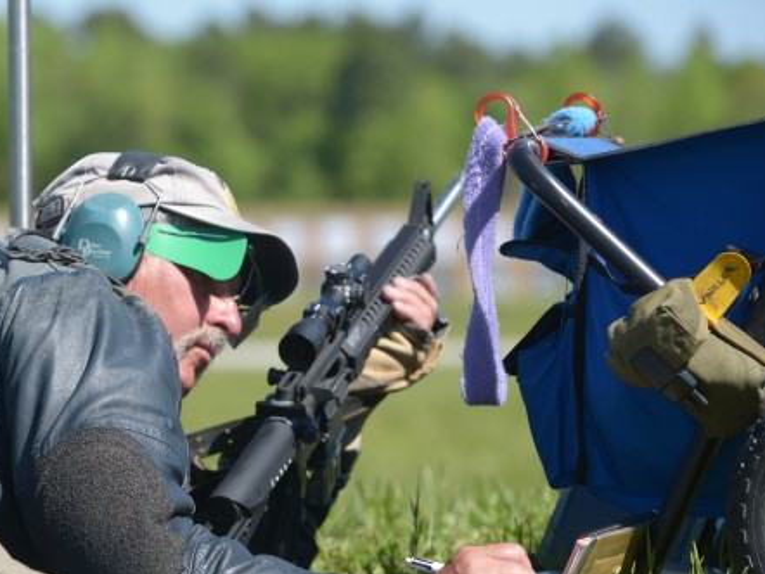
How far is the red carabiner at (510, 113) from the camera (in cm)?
800.8
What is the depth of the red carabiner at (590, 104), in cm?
866.4
